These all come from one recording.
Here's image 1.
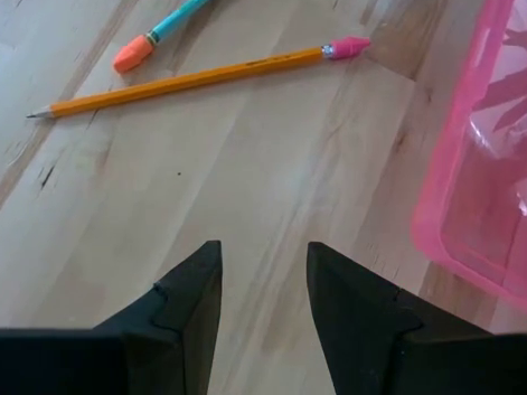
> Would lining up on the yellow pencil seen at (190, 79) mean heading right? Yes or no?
No
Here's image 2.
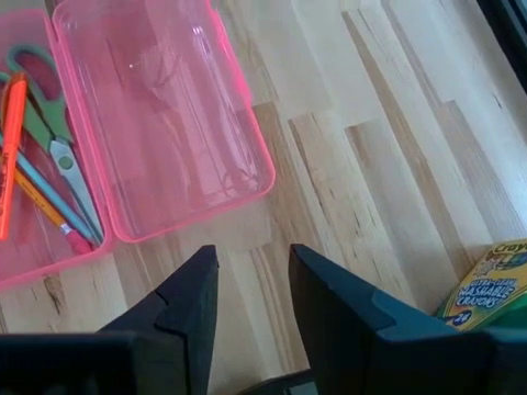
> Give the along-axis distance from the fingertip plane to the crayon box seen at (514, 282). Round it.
11 cm
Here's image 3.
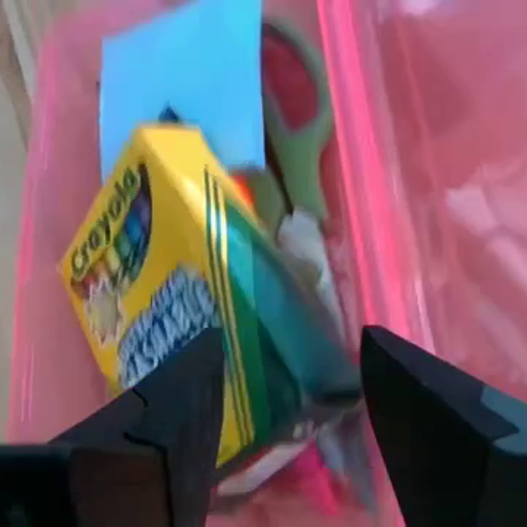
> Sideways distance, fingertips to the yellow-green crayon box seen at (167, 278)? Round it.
Left by 3 cm
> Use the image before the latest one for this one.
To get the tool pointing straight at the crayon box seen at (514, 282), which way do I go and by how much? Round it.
Right by 19 cm, then down by 8 cm
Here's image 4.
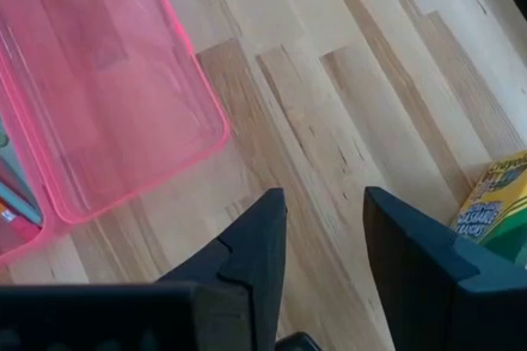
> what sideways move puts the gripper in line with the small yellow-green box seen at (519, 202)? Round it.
Right by 13 cm
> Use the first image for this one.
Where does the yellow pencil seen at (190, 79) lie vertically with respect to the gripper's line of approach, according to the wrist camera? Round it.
Up by 5 cm
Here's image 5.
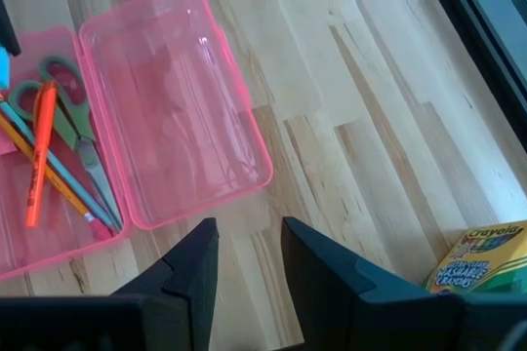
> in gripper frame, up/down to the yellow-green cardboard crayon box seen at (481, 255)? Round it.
Down by 9 cm
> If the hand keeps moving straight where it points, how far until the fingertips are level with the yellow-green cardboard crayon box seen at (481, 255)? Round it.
12 cm
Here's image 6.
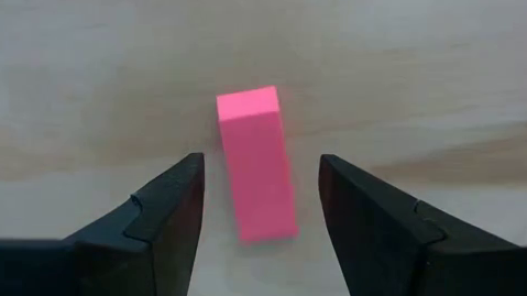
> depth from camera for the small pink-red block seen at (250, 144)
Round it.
11 cm
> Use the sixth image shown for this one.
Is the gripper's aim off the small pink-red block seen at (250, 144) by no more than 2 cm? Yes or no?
Yes
